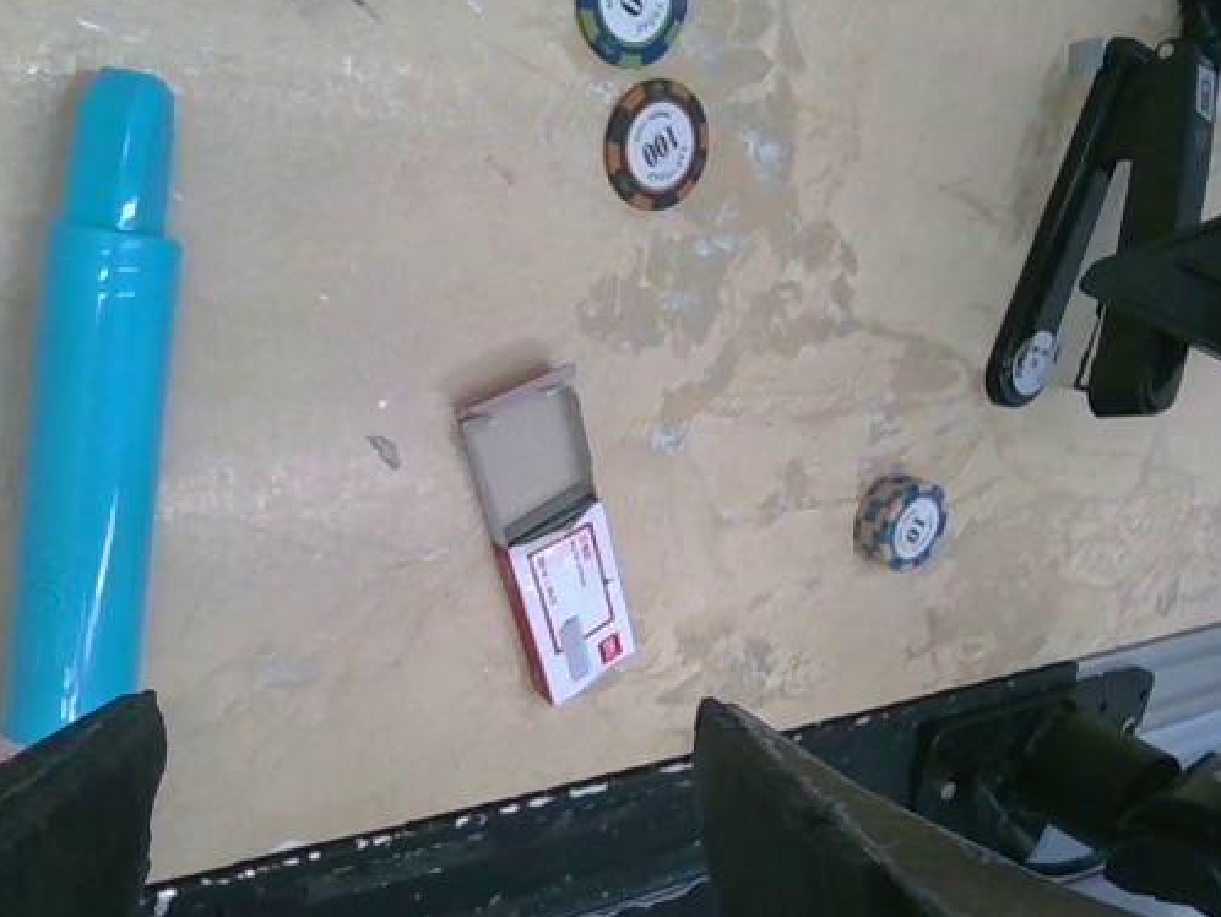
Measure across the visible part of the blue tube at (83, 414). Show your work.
Actual size ≈ 3.1 cm
Endpoints: (28, 409), (162, 422)
Size in the image = √((162 - 28)² + (422 - 409)²) = 135 px
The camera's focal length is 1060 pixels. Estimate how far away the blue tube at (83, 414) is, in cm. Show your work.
Depth = focal length · actual size / size in the image = 1060 · 3.1 / 135 = 24.3 cm
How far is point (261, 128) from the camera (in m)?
0.28
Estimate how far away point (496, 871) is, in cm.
41.2
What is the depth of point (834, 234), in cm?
39.0
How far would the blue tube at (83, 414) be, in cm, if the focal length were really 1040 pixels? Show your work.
Depth = focal length · actual size / size in the image = 1040 · 3.1 / 135 = 23.9 cm
